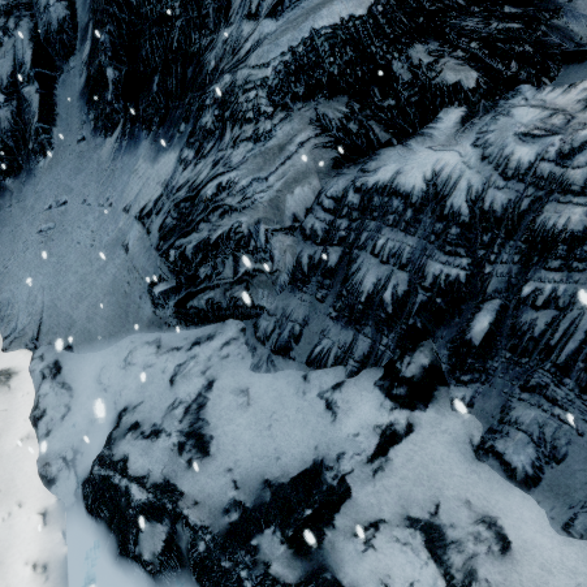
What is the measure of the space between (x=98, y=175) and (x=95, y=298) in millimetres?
2200

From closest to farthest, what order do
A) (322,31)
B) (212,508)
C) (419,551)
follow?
1. (419,551)
2. (212,508)
3. (322,31)

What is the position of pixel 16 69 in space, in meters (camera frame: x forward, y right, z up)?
(8.03, -5.23, 4.19)

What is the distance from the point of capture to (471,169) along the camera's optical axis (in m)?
3.26

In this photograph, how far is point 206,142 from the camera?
16.8 feet

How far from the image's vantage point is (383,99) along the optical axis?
4345mm

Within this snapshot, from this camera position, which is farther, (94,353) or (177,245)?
(94,353)

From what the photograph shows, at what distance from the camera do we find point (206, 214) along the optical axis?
4.82m

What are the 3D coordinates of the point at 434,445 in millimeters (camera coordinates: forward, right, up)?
(3282, 1121, -1225)

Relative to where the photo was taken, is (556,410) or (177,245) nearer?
(556,410)

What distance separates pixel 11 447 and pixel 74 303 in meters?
2.03

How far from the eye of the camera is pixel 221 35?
532cm

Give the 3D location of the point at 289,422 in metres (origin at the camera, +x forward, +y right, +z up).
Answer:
(3.88, -0.04, -1.23)

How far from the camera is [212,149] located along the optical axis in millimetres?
5040

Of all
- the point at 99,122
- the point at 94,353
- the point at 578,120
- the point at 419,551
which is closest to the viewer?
the point at 419,551

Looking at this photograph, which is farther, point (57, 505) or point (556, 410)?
point (57, 505)

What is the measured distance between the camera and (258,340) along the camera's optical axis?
14.7ft

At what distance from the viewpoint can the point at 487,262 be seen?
124 inches

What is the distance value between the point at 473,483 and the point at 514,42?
13.8 feet

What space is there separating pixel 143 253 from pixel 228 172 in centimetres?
176

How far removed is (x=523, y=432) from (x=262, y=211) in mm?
3010

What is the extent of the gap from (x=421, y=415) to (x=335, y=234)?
5.87 feet

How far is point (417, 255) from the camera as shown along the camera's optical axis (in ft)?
11.4
